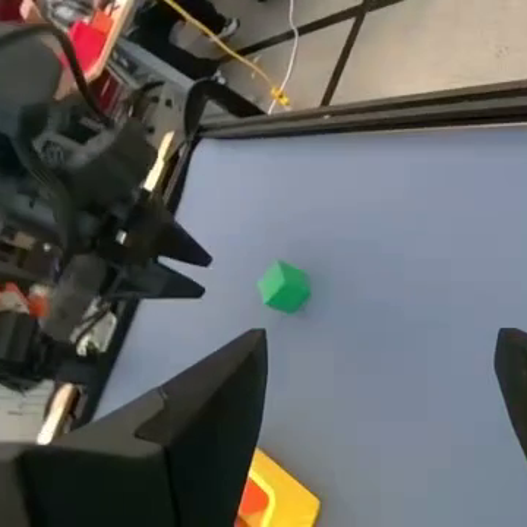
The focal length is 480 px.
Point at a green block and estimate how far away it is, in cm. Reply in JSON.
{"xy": [283, 284], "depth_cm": 39.5}
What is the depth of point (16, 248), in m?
3.315
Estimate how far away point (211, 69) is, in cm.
300.9
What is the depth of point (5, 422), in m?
3.558
